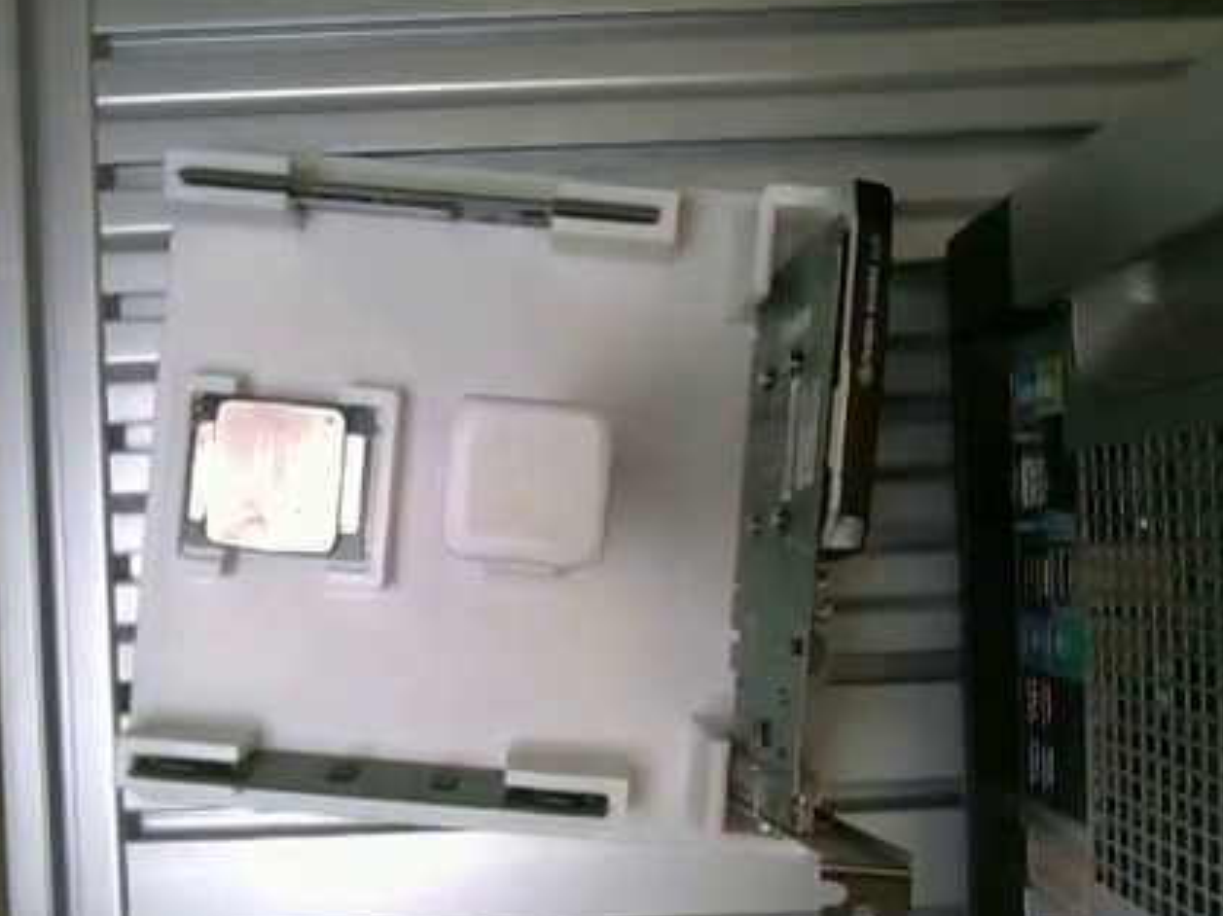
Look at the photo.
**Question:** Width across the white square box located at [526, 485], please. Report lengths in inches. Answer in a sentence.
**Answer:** The width of the white square box located at [526, 485] is 1.1in.

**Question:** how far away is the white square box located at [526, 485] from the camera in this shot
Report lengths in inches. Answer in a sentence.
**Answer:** The camera depth at the white square box located at [526, 485] is 7.9in.

